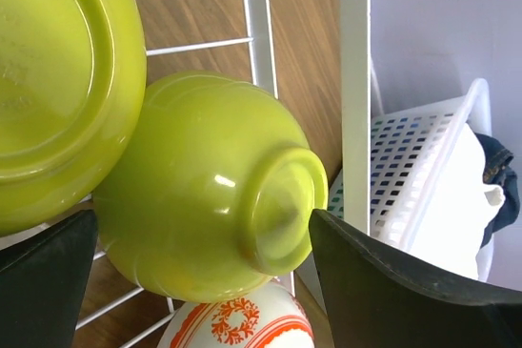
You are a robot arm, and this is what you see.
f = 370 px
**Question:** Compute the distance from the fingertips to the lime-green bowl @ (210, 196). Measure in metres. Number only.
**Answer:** 0.021

